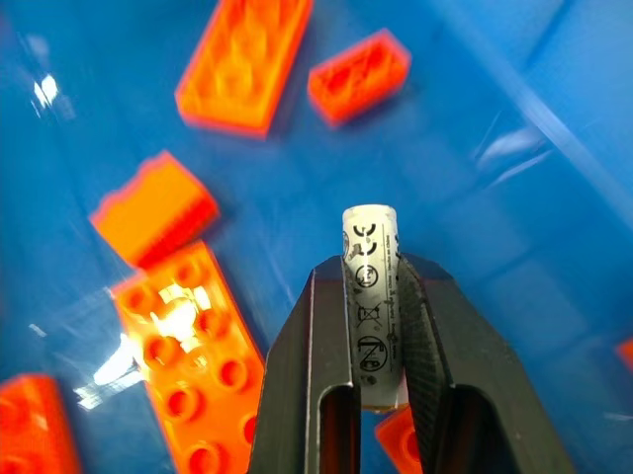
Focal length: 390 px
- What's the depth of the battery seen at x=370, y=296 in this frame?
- 0.09 m
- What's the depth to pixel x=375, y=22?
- 0.15 m
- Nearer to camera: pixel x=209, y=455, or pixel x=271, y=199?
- Pixel x=209, y=455
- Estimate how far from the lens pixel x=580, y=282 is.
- 0.11 m
